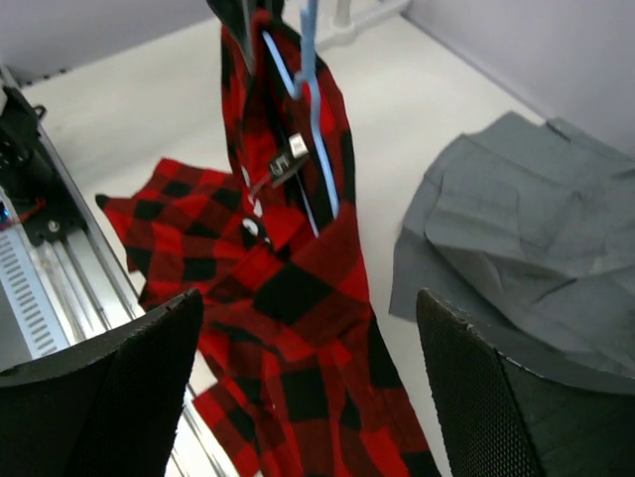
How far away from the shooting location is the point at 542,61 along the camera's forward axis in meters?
0.665

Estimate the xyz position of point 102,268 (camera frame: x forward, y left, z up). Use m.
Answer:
(0.502, 0.279, -0.035)

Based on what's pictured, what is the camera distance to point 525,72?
699mm

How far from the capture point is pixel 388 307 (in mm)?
495

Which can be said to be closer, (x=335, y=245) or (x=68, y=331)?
(x=335, y=245)

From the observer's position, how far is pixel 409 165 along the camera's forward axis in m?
0.613

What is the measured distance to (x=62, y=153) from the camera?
595 mm

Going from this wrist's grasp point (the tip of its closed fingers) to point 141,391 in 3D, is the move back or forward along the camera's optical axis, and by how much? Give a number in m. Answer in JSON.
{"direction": "back", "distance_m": 0.053}

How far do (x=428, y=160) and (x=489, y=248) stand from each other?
0.177 metres

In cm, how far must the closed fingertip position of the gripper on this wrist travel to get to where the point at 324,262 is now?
3.5

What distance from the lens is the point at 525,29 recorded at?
2.164 feet

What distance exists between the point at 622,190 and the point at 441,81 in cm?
35.1

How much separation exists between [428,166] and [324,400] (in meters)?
0.437

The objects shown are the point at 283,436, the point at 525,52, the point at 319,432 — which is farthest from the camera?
the point at 525,52

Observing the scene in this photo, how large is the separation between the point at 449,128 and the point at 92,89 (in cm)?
61.8

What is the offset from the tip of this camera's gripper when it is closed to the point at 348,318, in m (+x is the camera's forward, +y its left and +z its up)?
(0.049, -0.020, -0.019)

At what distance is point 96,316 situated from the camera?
470 mm

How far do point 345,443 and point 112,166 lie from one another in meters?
0.526

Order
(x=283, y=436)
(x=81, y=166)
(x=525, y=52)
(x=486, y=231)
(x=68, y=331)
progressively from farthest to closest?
(x=525, y=52) > (x=81, y=166) > (x=486, y=231) > (x=68, y=331) > (x=283, y=436)

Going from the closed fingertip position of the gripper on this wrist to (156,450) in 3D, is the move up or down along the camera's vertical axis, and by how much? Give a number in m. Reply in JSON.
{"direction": "down", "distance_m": 0.037}

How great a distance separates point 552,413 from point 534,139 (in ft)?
2.276

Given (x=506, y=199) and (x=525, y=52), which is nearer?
(x=506, y=199)

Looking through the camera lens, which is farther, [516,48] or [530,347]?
[516,48]

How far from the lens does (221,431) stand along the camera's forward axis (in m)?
0.412

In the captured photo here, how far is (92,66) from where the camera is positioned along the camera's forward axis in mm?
696

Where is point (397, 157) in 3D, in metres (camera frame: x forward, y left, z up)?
(0.620, -0.128, 0.134)

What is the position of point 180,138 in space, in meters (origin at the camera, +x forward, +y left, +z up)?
(0.619, 0.220, 0.165)
